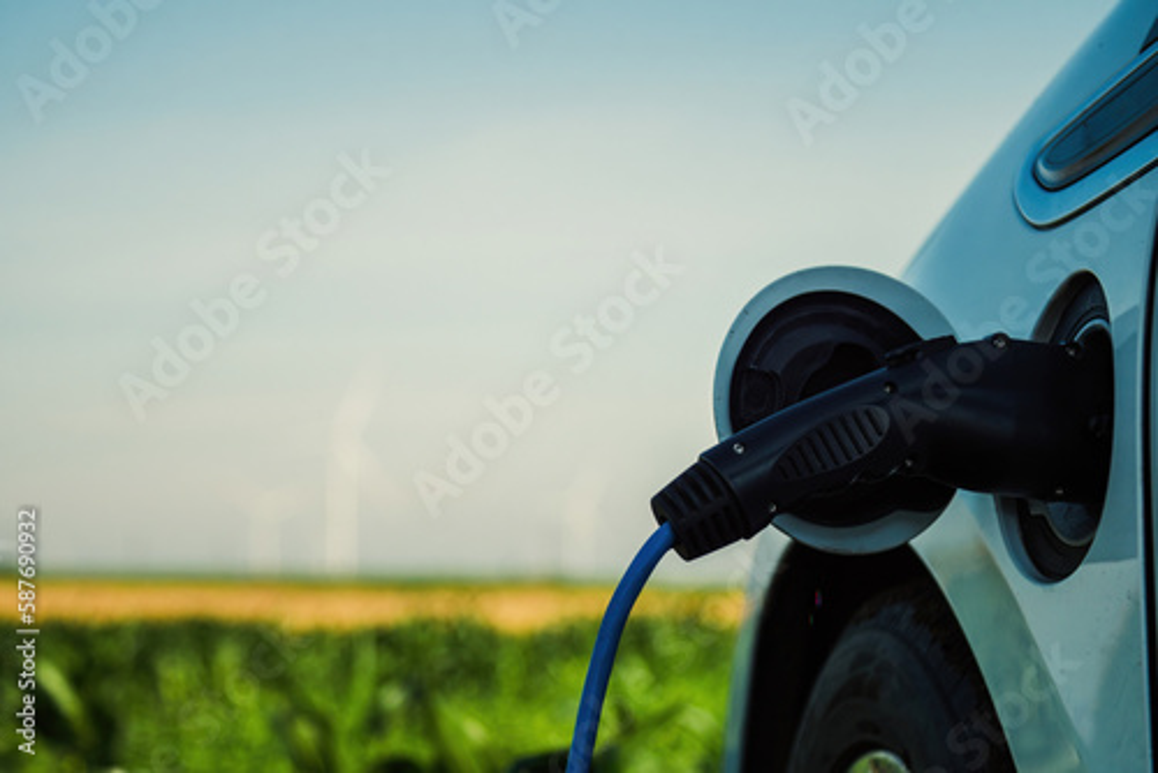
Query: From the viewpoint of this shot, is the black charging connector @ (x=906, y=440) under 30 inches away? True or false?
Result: False
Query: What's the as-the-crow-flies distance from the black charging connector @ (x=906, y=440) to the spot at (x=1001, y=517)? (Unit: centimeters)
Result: Approximately 6.0 centimeters
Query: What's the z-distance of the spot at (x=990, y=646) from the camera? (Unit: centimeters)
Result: Approximately 106.3 centimeters
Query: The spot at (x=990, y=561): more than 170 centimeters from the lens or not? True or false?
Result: False
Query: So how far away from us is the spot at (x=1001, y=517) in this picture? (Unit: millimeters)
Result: Approximately 1065 millimeters
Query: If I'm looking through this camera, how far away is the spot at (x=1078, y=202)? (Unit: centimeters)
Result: Approximately 104.8 centimeters
